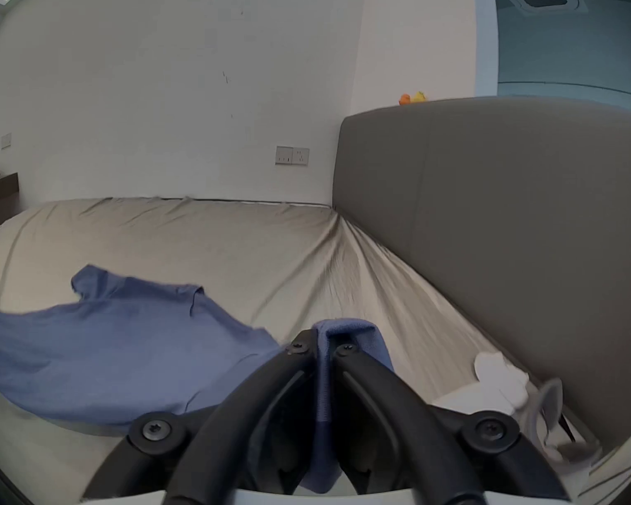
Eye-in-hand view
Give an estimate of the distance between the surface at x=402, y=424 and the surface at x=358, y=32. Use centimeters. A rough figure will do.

156 cm or so.

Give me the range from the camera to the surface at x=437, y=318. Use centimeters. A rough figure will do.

Its depth is about 46 cm.

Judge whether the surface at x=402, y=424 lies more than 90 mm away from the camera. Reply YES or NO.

NO

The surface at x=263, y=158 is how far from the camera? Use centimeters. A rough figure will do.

Somewhere near 114 cm.

